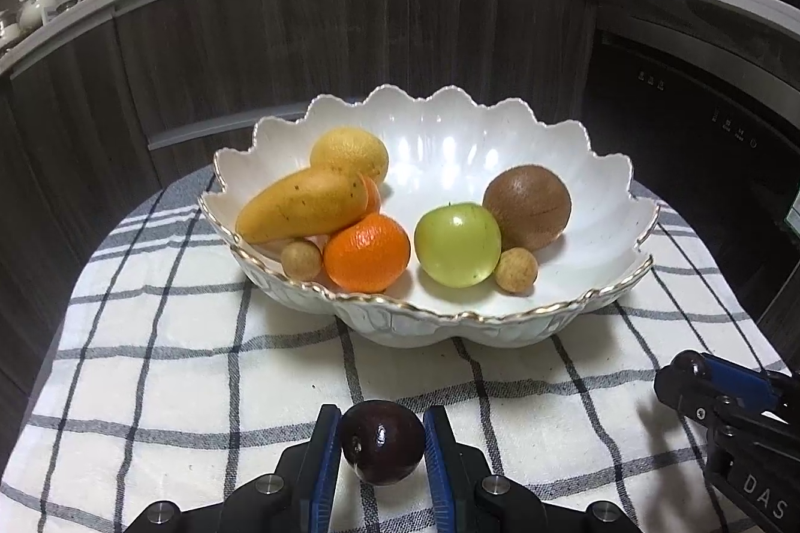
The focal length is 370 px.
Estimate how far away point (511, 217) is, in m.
0.197
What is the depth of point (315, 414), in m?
0.167
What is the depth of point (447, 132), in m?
0.298
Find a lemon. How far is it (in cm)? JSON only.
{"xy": [348, 148], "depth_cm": 23.4}
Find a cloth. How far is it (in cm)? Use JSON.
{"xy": [181, 384], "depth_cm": 17.6}
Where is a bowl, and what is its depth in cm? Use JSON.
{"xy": [447, 143], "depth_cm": 29.9}
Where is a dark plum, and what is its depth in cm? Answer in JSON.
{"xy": [381, 435], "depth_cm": 10.5}
